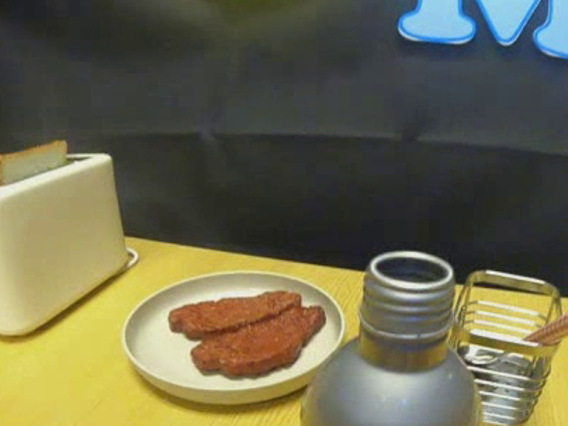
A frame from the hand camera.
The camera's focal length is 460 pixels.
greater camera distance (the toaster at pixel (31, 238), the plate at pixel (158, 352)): The toaster.
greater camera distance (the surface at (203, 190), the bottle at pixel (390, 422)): The surface at (203, 190).
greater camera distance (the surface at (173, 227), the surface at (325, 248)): The surface at (173, 227).
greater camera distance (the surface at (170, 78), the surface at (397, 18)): The surface at (170, 78).
